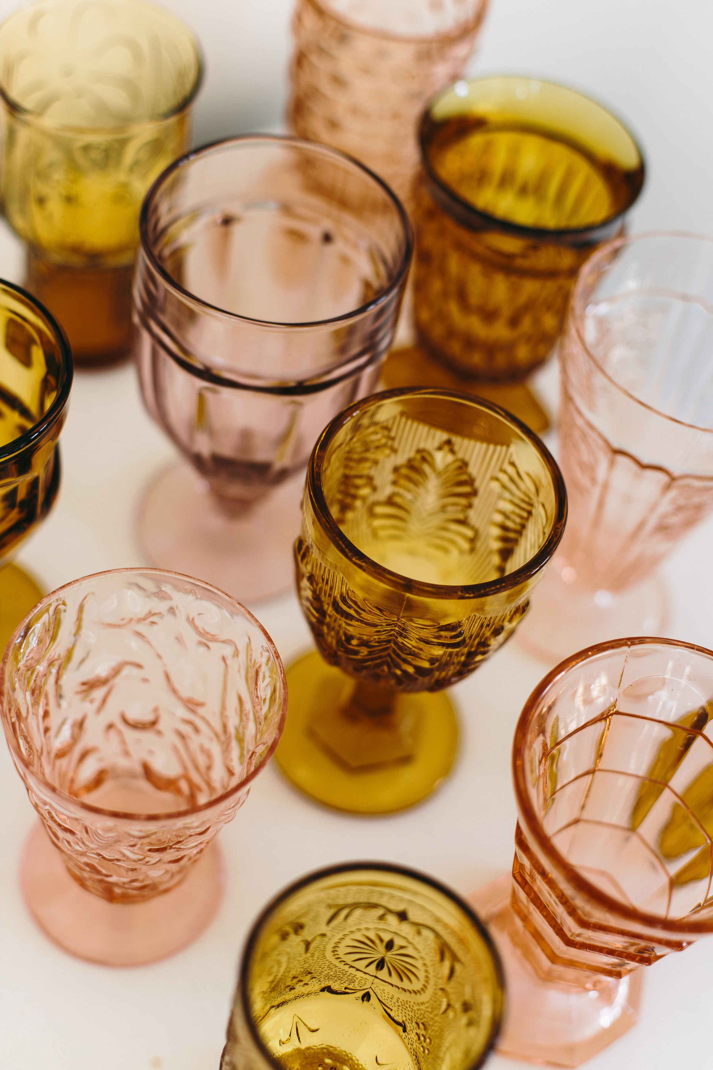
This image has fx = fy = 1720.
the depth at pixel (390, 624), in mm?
512 millimetres.
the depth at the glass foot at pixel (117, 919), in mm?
548 millimetres.
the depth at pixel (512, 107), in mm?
697 millimetres.
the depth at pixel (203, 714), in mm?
555 millimetres.
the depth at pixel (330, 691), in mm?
612 millimetres.
